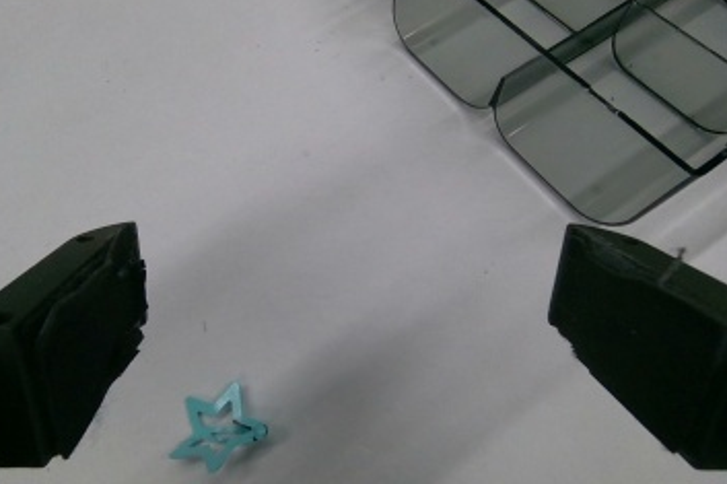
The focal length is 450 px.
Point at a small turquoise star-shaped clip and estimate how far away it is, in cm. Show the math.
Location: (213, 441)
Endpoints: (170, 457), (241, 407)
Size in the image = √((241 − 170)² + (457 − 407)²) = 87 px
True size ≈ 2.6 cm
Depth = focal length × true size / size in the image = 450 × 2.6 / 87 = 13.4 cm
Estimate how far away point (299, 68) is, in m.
0.192
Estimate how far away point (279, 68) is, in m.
0.193
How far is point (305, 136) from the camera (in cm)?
17.8
